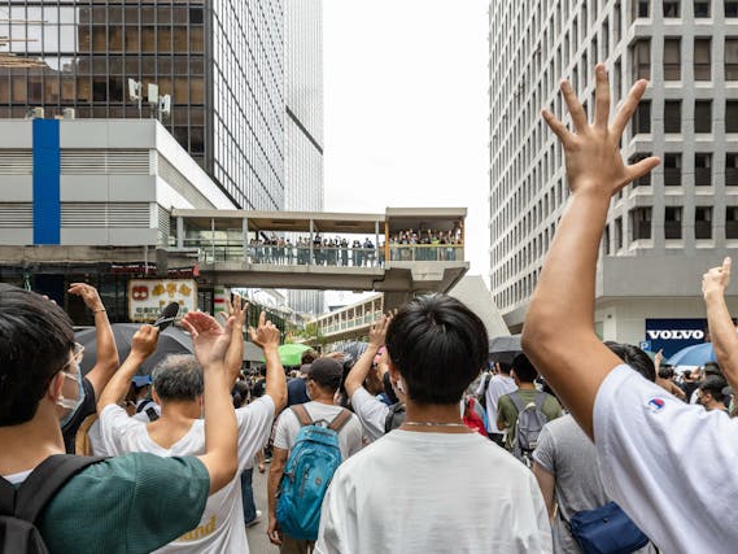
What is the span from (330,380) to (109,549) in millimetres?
3665

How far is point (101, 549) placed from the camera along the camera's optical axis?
1.80 m

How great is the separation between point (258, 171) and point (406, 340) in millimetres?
76434

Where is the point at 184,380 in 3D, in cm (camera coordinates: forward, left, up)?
(376, 92, -52)

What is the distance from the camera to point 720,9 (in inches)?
1477

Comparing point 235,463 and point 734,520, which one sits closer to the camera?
point 734,520

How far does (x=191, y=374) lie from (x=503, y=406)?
3.22m

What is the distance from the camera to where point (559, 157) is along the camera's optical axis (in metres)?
49.0

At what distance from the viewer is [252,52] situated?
7228 cm

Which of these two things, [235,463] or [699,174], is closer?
[235,463]

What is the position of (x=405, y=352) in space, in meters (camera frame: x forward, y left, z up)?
(2.53, -0.12, -0.25)

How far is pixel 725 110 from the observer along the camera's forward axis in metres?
37.9

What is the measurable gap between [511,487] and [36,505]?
137 centimetres

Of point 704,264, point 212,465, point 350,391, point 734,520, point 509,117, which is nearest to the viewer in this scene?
point 734,520

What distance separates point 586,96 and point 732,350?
45.0 m

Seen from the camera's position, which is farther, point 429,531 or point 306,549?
point 306,549

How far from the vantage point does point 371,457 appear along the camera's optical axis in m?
2.42

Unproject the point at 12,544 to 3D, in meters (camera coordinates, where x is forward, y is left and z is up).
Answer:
(1.59, 0.76, -0.57)

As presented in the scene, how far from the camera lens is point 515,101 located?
6915 centimetres

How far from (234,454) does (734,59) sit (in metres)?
42.0

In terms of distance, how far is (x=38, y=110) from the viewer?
132 ft

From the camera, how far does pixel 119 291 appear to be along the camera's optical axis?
37756 millimetres

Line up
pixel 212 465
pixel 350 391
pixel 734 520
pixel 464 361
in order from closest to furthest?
pixel 734 520
pixel 212 465
pixel 464 361
pixel 350 391
